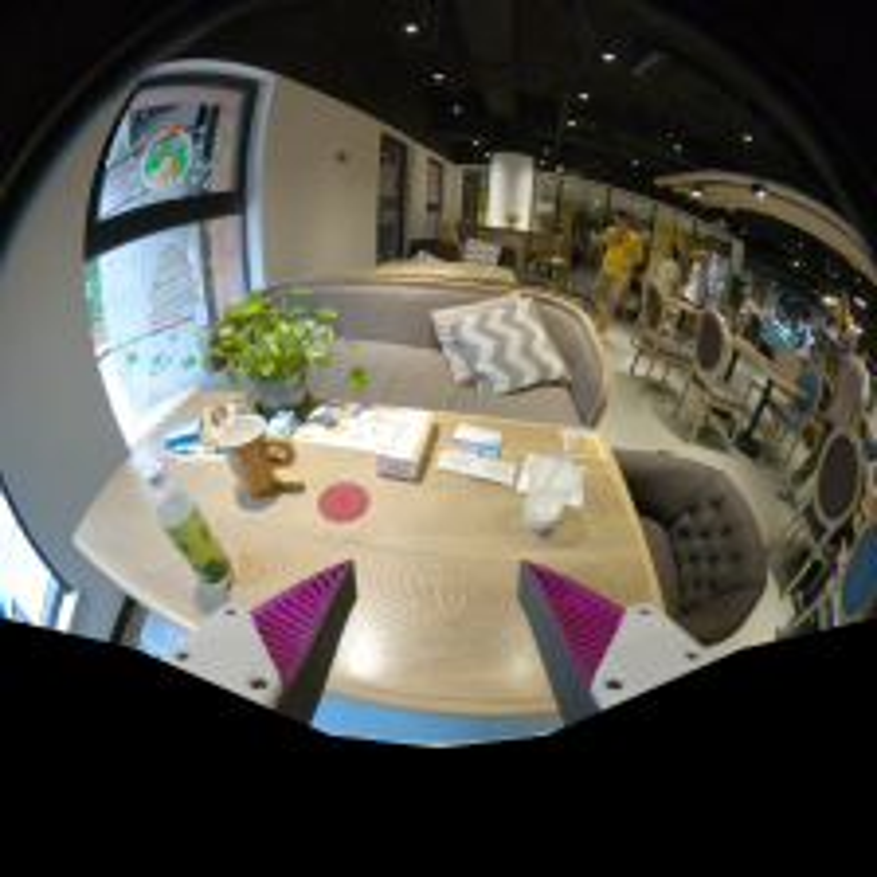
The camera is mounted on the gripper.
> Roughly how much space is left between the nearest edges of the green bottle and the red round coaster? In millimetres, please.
approximately 183 mm
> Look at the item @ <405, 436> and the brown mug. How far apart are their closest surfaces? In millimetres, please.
approximately 138 mm
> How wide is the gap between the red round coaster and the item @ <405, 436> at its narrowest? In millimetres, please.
approximately 45 mm
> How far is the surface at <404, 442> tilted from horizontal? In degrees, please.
approximately 1°
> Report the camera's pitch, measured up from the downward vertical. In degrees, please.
approximately 52°
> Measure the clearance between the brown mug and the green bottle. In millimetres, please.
approximately 147 mm
